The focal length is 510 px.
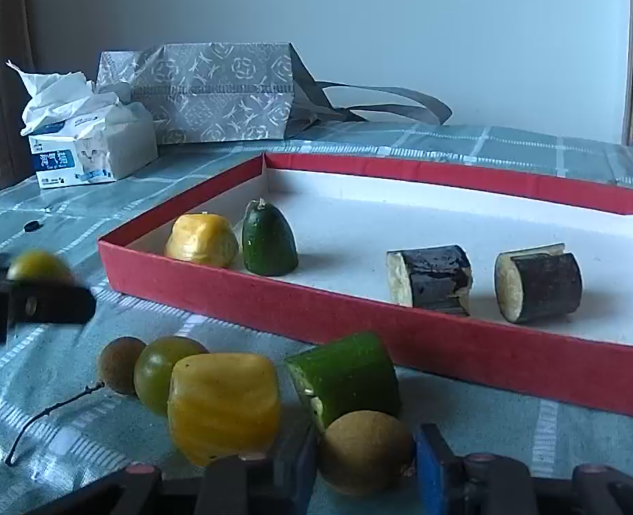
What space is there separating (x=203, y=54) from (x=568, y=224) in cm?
46.6

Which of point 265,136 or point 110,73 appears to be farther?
point 110,73

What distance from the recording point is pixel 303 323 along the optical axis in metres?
0.231

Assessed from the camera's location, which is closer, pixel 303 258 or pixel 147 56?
pixel 303 258

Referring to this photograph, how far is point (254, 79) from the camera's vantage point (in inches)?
22.94

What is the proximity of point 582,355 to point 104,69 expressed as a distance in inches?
26.50

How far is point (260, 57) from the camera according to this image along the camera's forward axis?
1.860 ft

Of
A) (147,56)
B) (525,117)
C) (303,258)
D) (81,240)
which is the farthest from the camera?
(525,117)

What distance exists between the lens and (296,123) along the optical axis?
0.601 metres

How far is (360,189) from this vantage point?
1.301ft

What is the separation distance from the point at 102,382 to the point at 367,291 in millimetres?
143

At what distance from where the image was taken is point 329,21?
0.796 meters

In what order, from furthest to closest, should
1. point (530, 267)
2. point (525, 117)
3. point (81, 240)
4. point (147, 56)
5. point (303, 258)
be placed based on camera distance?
point (525, 117) > point (147, 56) > point (81, 240) > point (303, 258) > point (530, 267)

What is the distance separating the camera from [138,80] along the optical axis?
607 millimetres

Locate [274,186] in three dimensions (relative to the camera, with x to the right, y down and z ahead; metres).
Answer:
(-0.036, -0.060, 0.433)

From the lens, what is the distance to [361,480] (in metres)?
0.133

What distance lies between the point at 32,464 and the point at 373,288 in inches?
7.55

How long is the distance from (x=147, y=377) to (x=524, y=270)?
168 mm

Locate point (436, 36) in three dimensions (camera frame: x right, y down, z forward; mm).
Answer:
(178, -347, 736)

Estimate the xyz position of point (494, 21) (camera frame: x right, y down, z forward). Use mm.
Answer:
(258, -363, 687)

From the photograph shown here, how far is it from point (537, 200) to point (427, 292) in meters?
0.159

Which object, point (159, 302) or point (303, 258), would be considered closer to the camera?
point (159, 302)

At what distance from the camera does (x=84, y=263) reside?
13.48 inches
